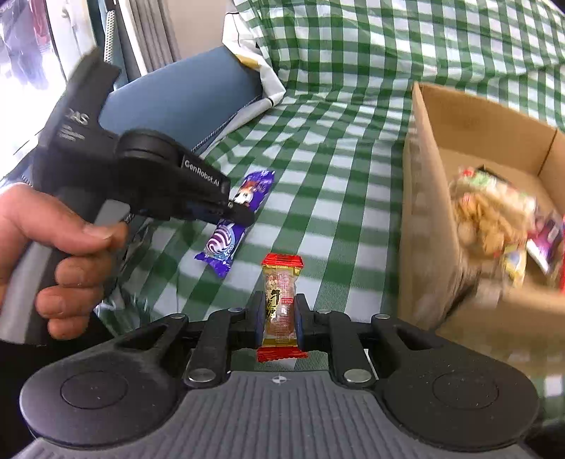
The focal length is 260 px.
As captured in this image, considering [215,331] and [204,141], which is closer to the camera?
[215,331]

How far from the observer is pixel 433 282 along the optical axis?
13.3cm

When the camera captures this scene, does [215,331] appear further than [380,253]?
No

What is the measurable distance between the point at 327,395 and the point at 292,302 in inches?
3.28

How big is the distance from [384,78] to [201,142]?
42.7 cm

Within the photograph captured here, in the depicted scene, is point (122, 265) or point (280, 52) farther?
point (280, 52)

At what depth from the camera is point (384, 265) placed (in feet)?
0.85

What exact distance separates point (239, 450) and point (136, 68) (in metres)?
0.93

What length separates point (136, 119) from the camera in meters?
0.29

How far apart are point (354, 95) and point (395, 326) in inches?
23.22

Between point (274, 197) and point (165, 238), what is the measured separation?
0.15 meters

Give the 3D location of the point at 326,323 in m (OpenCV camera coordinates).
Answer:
(0.017, 0.032, 0.092)

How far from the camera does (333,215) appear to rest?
315 mm

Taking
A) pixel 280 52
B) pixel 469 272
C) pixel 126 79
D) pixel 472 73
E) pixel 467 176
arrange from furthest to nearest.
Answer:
1. pixel 126 79
2. pixel 280 52
3. pixel 472 73
4. pixel 467 176
5. pixel 469 272

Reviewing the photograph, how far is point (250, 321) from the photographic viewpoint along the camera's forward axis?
9.5cm

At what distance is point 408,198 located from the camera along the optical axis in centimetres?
26.4

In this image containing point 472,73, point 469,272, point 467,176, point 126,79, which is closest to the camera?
point 469,272

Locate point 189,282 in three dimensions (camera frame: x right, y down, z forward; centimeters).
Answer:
(-9.6, 4.9, 26.5)

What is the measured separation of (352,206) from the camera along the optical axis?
32.4cm

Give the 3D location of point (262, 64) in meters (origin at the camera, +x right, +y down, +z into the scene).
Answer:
(-0.035, -0.348, 0.454)

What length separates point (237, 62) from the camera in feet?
1.52

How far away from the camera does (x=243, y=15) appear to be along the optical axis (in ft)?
1.48

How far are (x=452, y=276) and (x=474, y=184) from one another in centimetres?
21.1
